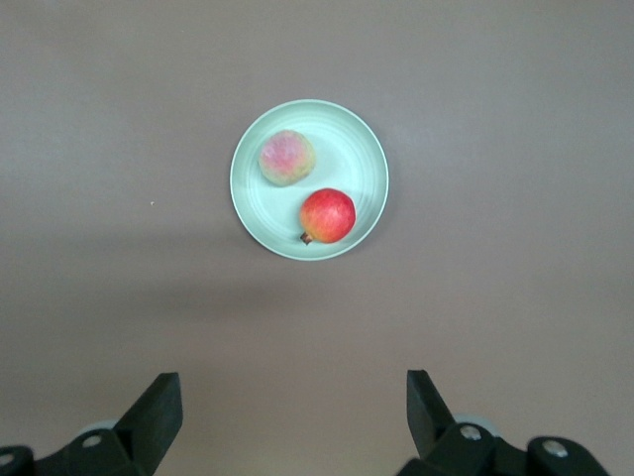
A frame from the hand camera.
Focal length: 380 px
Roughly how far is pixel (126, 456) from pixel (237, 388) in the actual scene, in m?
around 0.557 m
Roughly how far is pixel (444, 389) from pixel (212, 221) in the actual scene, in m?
around 0.453 m
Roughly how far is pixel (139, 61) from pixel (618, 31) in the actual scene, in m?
around 0.680 m
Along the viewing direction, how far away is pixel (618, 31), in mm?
around 536 mm
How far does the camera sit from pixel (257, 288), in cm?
around 59.2 cm
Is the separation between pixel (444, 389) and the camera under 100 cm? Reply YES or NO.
YES
